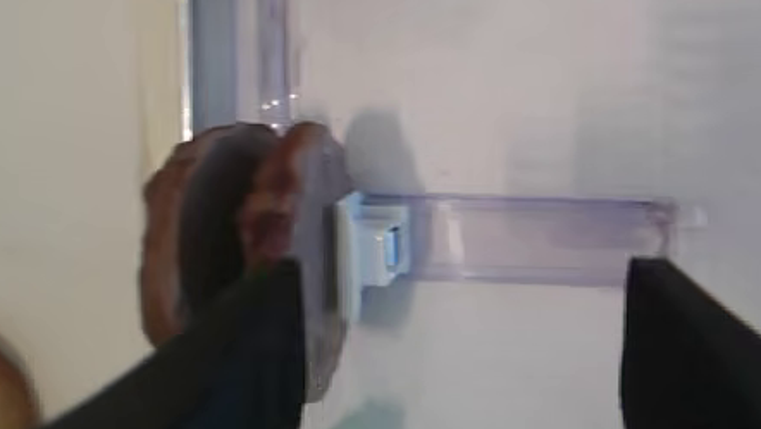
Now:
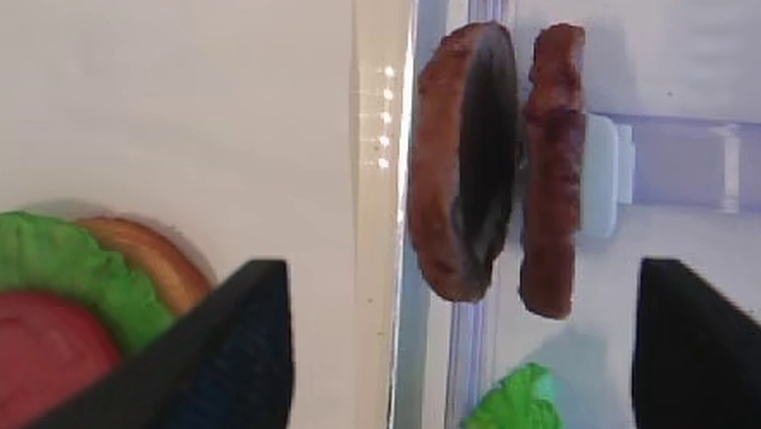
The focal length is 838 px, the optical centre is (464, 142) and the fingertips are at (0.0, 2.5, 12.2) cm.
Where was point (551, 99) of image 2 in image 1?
[262, 203]
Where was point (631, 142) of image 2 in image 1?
[403, 222]
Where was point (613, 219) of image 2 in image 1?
[357, 303]
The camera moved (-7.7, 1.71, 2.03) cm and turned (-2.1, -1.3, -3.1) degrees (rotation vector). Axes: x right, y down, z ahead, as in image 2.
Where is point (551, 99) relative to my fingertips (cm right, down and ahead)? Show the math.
In image 1: (262, 203)
Lens distortion: small
Without the rotation = (262, 203) rotated by (2.1, 1.3, 3.1) degrees = (280, 162)
Disparity in x = 280 - 551 = -271 px
Pixels from centre = 280 - 464 = -184 px
Depth = (focal length * move right - pixels from centre * move ahead) / disparity = (838 * (-7.7) - (-184) * 2.03) / (-271) = (-6452.6 - (-373.52)) / (-271) = -6079.08 / (-271) = 22.4 cm
Right of the camera = (x - centre x) * depth / focal length = (551 - 464) * 22.4 / 838 = 2.3 cm
Down from the camera = (y - centre y) * depth / focal length = (99 - 142) * 22.4 / 838 = -1.1 cm
From the fingertips = (right, down, depth) - fingertips = (2.3, -1.1, 22.4) - (0.0, 2.5, 12.2) = (2.3, -3.6, 10.2) cm
Would closing now pinch that exact spot? no
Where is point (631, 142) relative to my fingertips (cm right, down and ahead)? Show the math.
In image 1: (403, 222)
Lens distortion: small
Without the rotation = (403, 222) rotated by (2.1, 1.3, 3.1) degrees = (419, 188)
Disparity in x = 419 - 631 = -212 px
Pixels from centre = 419 - 464 = -45 px
Depth = (focal length * move right - pixels from centre * move ahead) / disparity = (838 * (-7.7) - (-45) * 2.03) / (-212) = (-6452.6 - (-91.35)) / (-212) = -6361.25 / (-212) = 30.0 cm
Right of the camera = (x - centre x) * depth / focal length = (631 - 464) * 30.0 / 838 = 6.0 cm
Down from the camera = (y - centre y) * depth / focal length = (142 - 142) * 30.0 / 838 = 0.0 cm
From the fingertips = (right, down, depth) - fingertips = (6.0, 0.0, 30.0) - (0.0, 2.5, 12.2) = (6.0, -2.5, 17.8) cm
Would closing now pinch that exact spot? no
